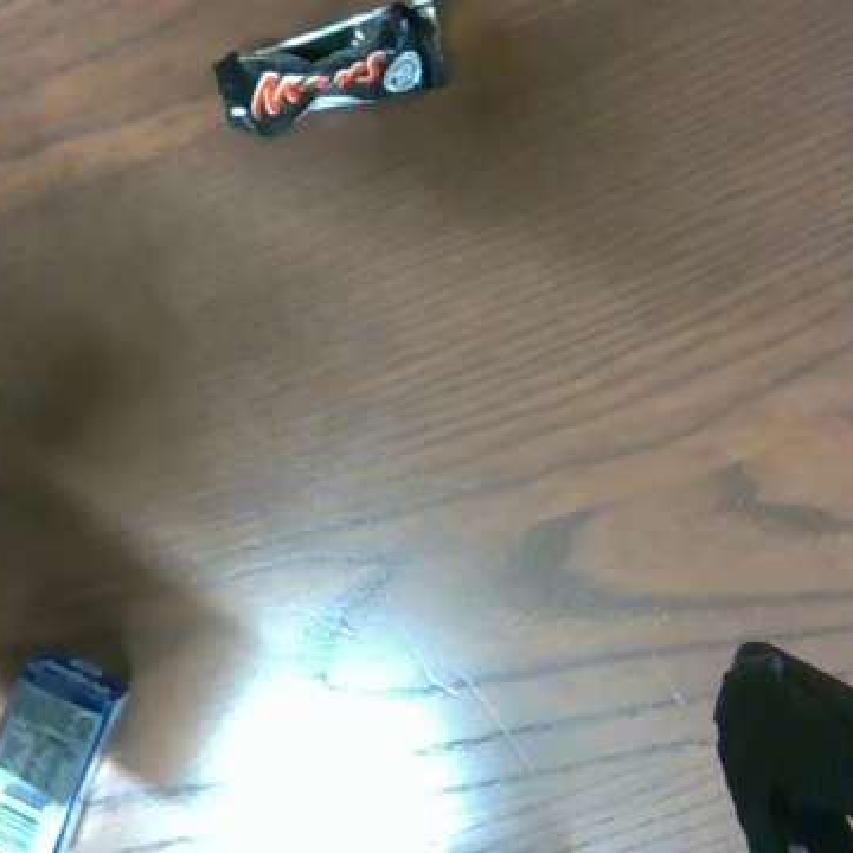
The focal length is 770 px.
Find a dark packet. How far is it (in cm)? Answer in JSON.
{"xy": [366, 60], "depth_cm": 26.9}
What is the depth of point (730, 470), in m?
0.277
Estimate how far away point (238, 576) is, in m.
0.299
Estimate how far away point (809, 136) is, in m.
0.273
